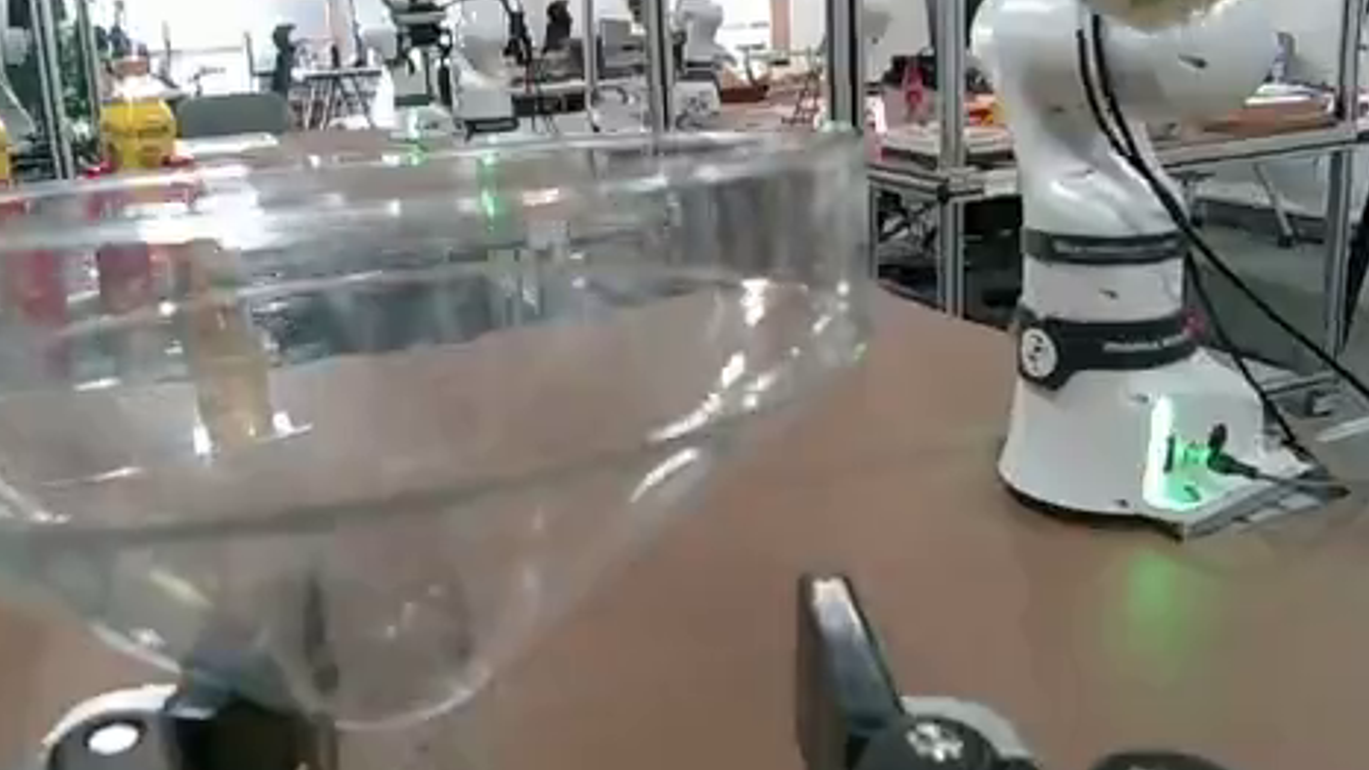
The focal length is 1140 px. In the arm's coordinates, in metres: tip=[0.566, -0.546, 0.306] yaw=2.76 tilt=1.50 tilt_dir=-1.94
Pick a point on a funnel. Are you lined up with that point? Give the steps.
Funnel: at (318, 424)
Where the gripper would land, going straight down: below the image
Offset right in the image ≈ -0.012 m
Offset up in the image ≈ -0.053 m (measured in the arm's xy plane; from this camera angle, the point appears above the landing spot)
Image right, in the arm's axes = (cos(yaw), sin(yaw)) = (cos(2.76), sin(2.76)) = (-0.928, 0.372)
Image up, in the arm's axes = (-sin(yaw), cos(yaw)) = (-0.372, -0.928)
Move = offset right * image right + offset up * image up = -0.012 * (-0.928, 0.372) + (-0.053) * (-0.372, -0.928) = (0.031, 0.045) m
Target = tip + move = (0.566, -0.546) + (0.031, 0.045) = (0.597, -0.501) m
Distance to move = sqrt(0.031^2 + 0.045^2) = 0.055 m
Lined up (within 0.02 m)? 0.055 >= 0.02, so no
